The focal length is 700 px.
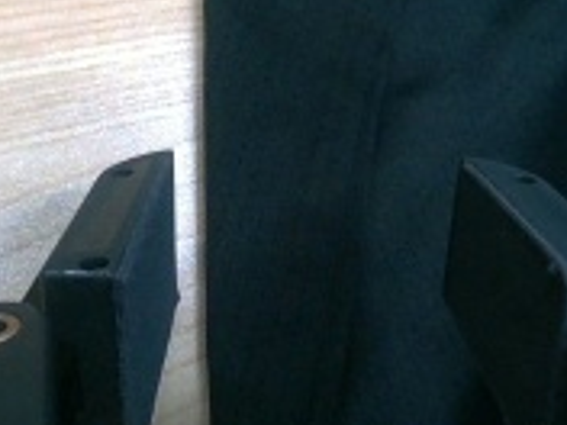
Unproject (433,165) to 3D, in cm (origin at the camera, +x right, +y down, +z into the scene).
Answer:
(3.0, -0.9, 14.1)

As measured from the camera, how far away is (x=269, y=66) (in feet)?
0.445

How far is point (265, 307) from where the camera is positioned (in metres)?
0.107

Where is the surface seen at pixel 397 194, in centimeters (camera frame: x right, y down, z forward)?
(2.1, -0.3, 13.2)

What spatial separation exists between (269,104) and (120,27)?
34mm

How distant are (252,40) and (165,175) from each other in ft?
0.174

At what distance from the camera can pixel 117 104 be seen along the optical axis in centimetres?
12.7

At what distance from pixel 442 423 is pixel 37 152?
79mm

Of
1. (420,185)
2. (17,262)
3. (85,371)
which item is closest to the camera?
(85,371)

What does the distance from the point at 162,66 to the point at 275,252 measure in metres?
0.046

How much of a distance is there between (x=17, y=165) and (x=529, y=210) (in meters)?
0.080

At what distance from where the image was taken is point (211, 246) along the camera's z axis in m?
0.108

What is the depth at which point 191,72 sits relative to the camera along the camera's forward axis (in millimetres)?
136

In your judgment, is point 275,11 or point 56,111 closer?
point 56,111

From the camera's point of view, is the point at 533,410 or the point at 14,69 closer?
the point at 533,410

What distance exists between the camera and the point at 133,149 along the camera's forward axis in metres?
0.124

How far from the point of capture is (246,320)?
104mm

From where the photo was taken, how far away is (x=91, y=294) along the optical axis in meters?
0.071

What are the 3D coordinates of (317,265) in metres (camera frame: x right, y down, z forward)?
(0.005, 0.009, 0.115)

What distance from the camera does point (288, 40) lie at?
0.141m

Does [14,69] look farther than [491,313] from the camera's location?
Yes

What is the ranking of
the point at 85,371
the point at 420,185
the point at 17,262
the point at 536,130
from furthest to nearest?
the point at 536,130, the point at 420,185, the point at 17,262, the point at 85,371

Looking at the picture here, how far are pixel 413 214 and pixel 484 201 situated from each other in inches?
1.51
